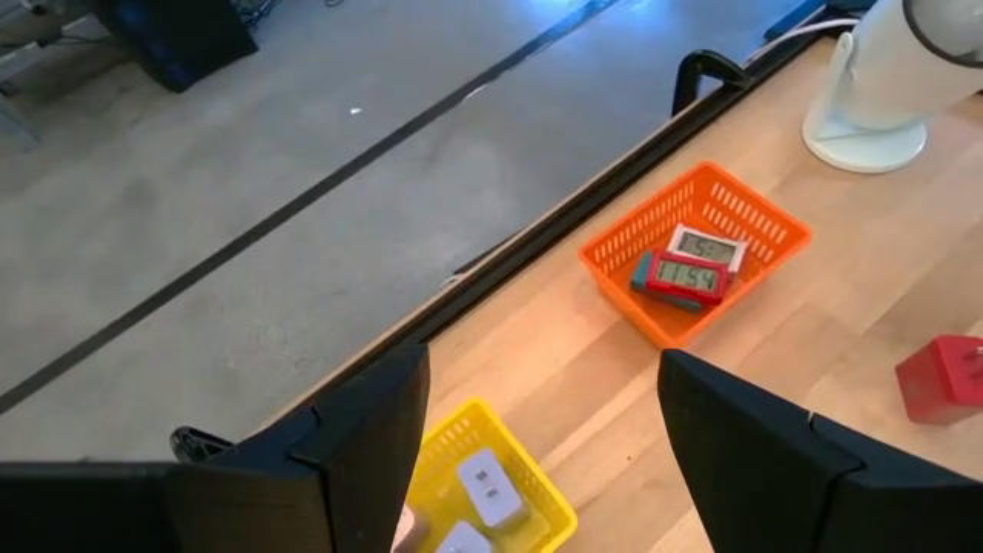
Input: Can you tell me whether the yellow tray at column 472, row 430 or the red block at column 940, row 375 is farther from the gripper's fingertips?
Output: red block
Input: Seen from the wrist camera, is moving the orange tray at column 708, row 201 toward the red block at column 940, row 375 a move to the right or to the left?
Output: right
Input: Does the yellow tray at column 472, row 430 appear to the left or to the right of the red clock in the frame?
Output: left
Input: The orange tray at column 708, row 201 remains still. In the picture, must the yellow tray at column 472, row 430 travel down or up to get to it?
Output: up
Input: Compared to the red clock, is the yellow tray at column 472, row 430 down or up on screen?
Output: down
